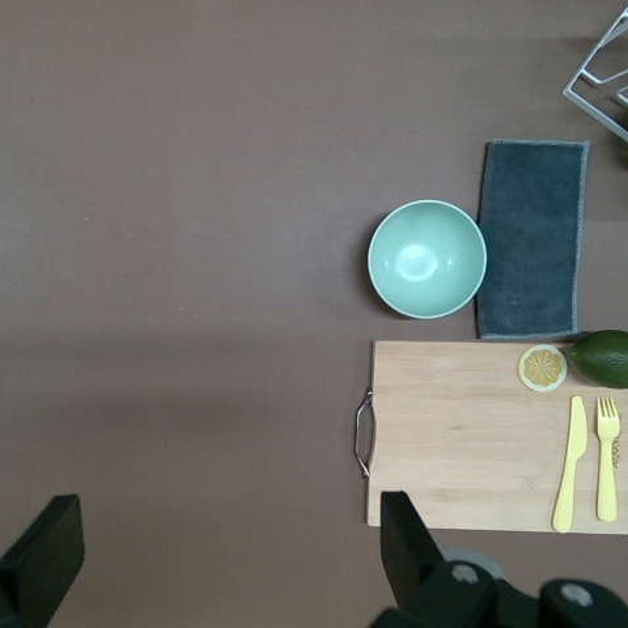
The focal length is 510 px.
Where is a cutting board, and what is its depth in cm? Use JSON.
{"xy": [467, 438], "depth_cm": 62.5}
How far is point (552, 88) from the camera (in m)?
0.599
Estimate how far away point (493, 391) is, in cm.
62.0
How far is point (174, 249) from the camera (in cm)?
62.8
